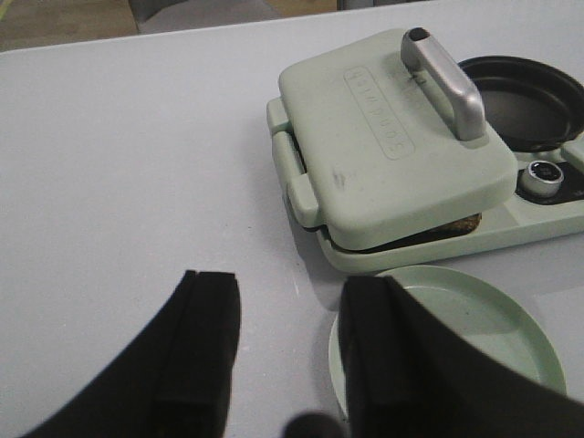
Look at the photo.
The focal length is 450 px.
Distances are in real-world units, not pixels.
* **the spot at (97, 106) / the spot at (286, 412) distance:** 506 mm
* **deeper object, the spot at (92, 55) vs the spot at (97, 106):** the spot at (92, 55)
* **estimated depth of the spot at (286, 412):** 358 mm
* **which farther the spot at (356, 40) vs the spot at (539, 413):** the spot at (356, 40)
* **the spot at (451, 39) observed depth:** 761 mm
* **distance from camera to the spot at (178, 266):** 456 mm
* **estimated 3D distance, the spot at (451, 39) to the spot at (539, 413):** 793 mm
